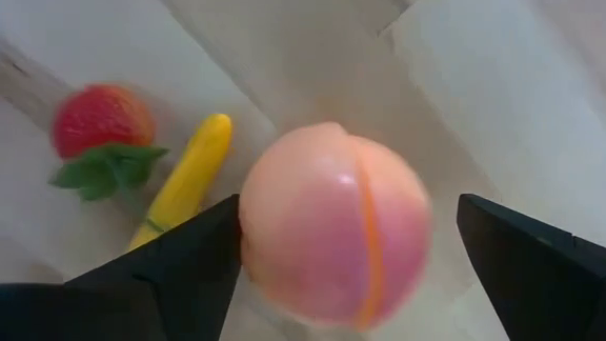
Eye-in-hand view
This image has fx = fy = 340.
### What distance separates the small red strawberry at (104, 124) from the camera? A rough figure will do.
I'd say 4 inches.

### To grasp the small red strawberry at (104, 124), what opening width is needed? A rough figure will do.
1 inch or so.

